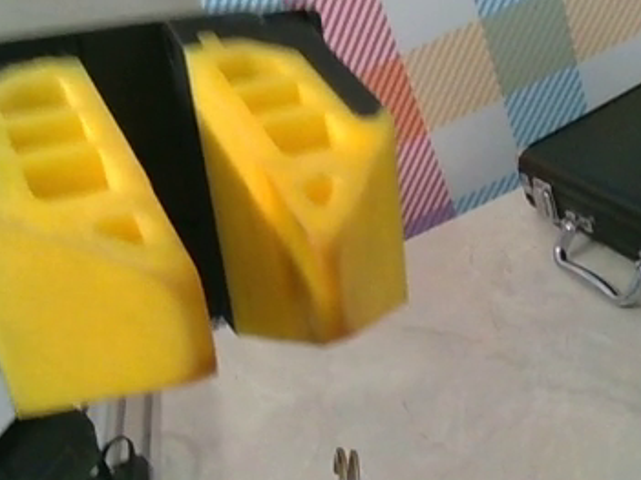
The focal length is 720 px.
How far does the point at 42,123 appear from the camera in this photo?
114mm

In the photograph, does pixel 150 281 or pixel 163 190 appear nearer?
pixel 150 281

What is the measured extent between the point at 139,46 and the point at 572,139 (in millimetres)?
566

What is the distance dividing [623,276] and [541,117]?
0.28 m

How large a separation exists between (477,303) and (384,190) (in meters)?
0.53

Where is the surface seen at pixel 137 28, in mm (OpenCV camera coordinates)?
(-36, -42, 147)

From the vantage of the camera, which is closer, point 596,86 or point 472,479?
point 472,479

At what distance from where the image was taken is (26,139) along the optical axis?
4.40 inches

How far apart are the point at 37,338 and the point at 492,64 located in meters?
0.72

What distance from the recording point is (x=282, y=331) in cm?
11.7

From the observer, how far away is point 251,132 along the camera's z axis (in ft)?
0.37

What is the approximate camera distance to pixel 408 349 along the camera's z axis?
59.7 cm

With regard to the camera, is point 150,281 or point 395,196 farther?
point 395,196

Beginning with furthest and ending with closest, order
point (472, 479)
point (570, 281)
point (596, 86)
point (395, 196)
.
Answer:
point (596, 86)
point (570, 281)
point (472, 479)
point (395, 196)

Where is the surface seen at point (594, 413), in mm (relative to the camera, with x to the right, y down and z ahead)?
(182, 115, 462)

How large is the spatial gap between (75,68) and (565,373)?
45.0cm

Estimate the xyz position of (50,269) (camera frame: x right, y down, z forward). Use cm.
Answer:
(-3.3, 0.4, 8.9)

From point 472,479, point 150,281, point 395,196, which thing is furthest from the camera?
point 472,479

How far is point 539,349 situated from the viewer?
533 mm

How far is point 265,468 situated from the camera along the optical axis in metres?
0.55

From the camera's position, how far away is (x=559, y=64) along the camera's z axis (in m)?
0.77

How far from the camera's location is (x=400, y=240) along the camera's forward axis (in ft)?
0.36
